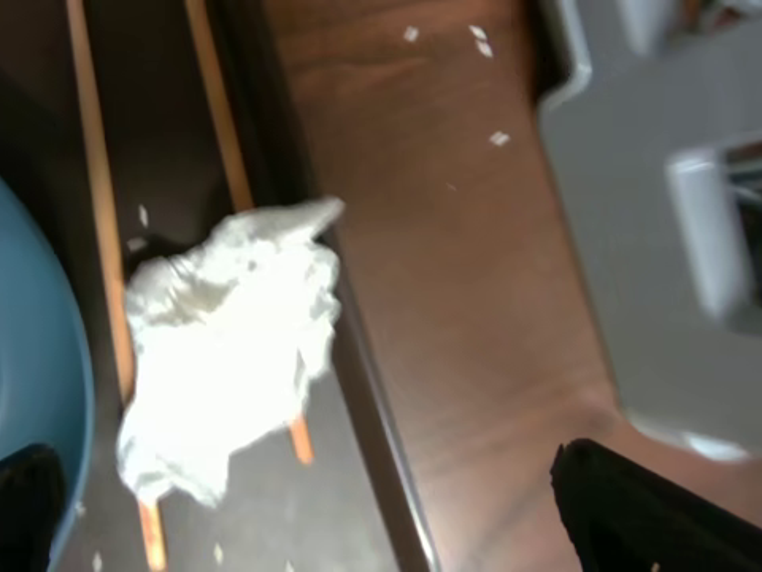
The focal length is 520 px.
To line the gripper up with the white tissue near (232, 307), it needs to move 27 millimetres left.
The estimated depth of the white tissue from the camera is 182 millimetres.
